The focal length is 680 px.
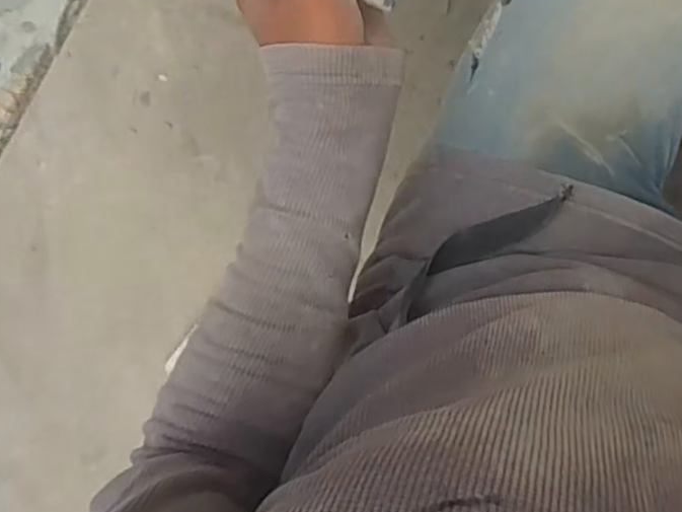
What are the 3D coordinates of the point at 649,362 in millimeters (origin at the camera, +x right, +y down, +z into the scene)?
(164, 56, 351)

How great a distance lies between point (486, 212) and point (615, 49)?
14.9 centimetres

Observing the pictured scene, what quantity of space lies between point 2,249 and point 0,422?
0.769ft

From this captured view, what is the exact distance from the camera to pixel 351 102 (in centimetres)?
36.4

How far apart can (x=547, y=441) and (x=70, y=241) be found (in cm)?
77.3

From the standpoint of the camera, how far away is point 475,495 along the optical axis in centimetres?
23.0

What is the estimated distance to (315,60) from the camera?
35.3cm

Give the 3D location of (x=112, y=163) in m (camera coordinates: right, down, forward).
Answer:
(-0.269, -0.117, 0.875)

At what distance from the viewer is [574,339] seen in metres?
0.371

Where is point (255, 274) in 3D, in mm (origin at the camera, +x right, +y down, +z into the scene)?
(-44, 8, 393)

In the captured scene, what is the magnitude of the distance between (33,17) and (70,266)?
0.556 m

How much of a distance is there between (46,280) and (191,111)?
285mm

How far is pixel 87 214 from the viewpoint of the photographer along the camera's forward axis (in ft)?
2.948

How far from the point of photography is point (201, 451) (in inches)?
15.27

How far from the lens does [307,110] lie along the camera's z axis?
1.199 feet

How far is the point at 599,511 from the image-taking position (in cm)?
23.1

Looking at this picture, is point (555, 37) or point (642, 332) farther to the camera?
point (555, 37)

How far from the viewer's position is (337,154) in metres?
0.374

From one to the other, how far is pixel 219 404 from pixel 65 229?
1.953 feet
